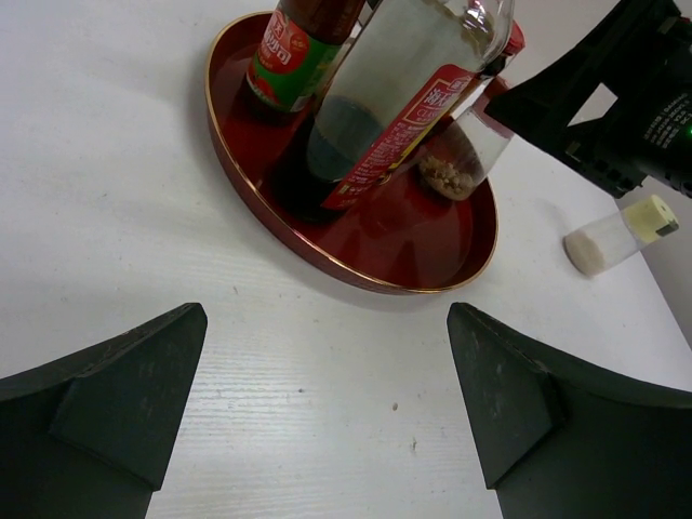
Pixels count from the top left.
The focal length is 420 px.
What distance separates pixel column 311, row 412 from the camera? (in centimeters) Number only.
25.1
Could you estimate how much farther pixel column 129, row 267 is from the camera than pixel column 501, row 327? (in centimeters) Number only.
12.0
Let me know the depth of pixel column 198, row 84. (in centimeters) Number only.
32.7
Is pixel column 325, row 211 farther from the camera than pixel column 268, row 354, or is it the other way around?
pixel column 325, row 211
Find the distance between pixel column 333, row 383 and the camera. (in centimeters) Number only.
26.8
